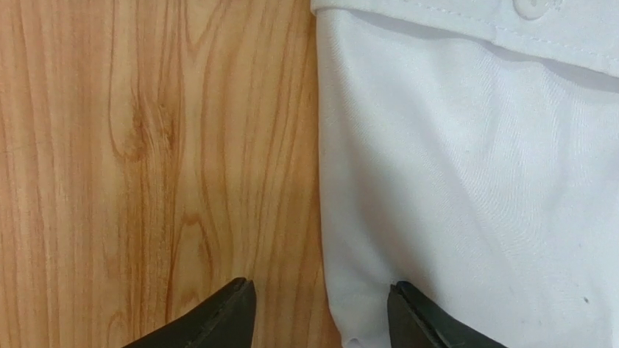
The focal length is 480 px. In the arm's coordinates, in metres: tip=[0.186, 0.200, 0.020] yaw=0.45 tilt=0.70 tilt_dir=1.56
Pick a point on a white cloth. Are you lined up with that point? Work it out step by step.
White cloth: pixel (557, 147)
Spot straight below the gripper: (306, 283)
Gap right in the picture ~ 0.080 m
Gap up in the picture ~ 0.044 m
Picture right, in the arm's axes = (cos(yaw), sin(yaw)) = (cos(0.45), sin(0.45)) = (0.900, 0.435)
Picture up, in the arm's axes = (-sin(yaw), cos(yaw)) = (-0.435, 0.900)
Move = gap right * picture right + gap up * picture up = 0.080 * (0.900, 0.435) + 0.044 * (-0.435, 0.900) = (0.053, 0.074) m
Goal = tip + move = (0.186, 0.200) + (0.053, 0.074) = (0.239, 0.274) m
Distance to move = sqrt(0.053**2 + 0.074**2) = 0.091 m
Lined up (within 0.02 m)? 0.091 >= 0.02, so no
